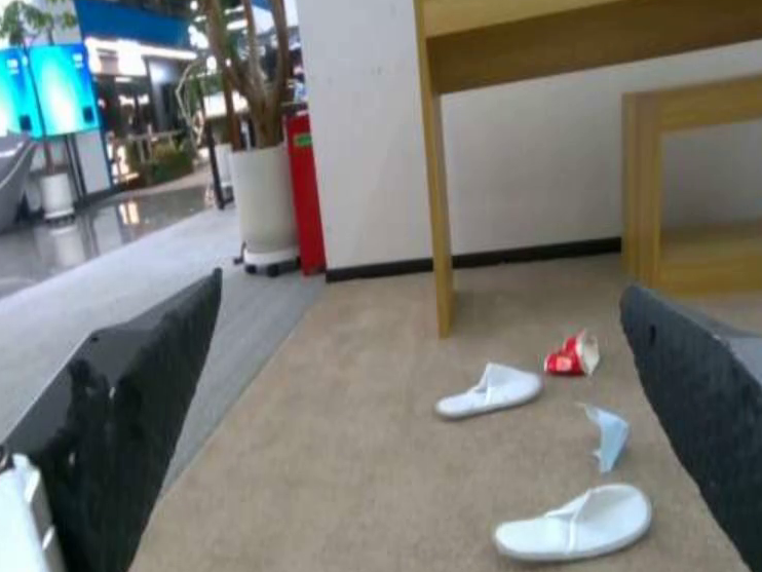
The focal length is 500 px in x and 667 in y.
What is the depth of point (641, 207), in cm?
164.7
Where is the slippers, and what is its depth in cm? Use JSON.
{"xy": [578, 524], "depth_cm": 76.7}
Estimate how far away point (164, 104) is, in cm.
700.3
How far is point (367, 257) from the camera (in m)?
2.14
